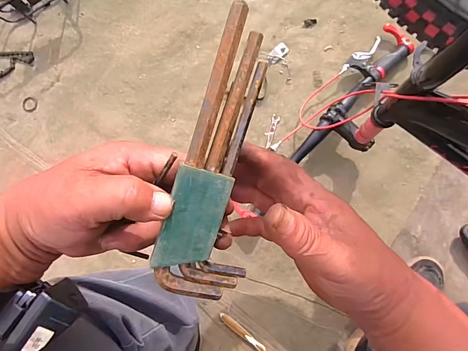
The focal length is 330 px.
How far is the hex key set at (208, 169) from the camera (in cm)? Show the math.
Edge pixels: (248, 6), (161, 287)
Real size ≈ 18.8 cm
Apparent size = √((248 − 161)² + (287 − 6)²) = 294 px
Distance from the camera = focal length × real size / apparent size = 330 × 18.8 / 294 = 21.1 cm
